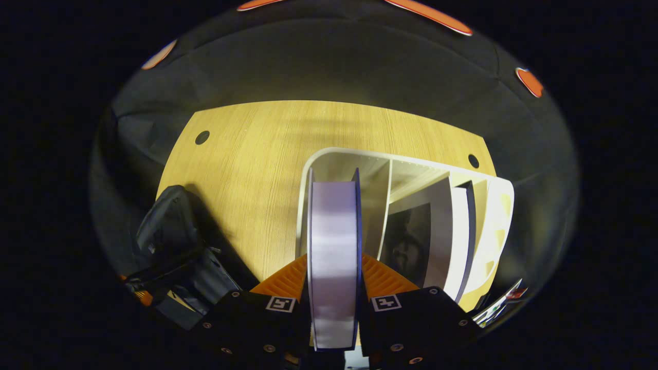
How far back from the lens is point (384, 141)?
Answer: Approximately 35.9 cm.
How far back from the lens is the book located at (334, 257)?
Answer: Approximately 11.0 cm.
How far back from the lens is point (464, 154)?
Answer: Approximately 36.7 cm.
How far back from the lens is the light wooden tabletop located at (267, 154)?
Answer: Approximately 34.3 cm.
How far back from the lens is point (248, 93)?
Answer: Approximately 34.3 cm.
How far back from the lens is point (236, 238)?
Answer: Approximately 28.2 cm.
